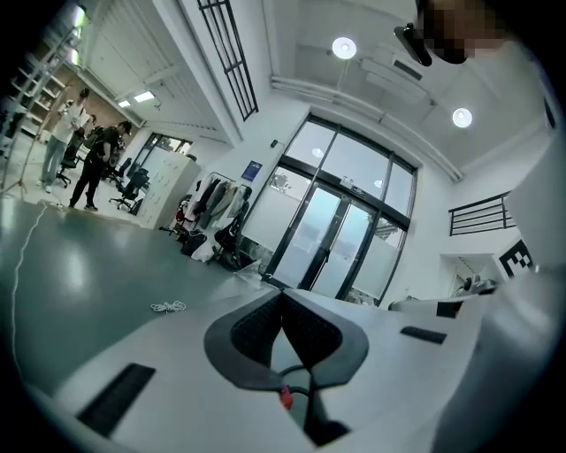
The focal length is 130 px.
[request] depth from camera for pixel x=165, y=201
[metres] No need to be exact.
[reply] 2.4m
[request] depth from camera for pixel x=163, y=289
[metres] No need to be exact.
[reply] 1.0m
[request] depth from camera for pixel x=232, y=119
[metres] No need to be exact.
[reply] 2.3m
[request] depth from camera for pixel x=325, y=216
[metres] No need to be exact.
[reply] 3.0m
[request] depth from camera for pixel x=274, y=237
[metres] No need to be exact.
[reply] 3.0m
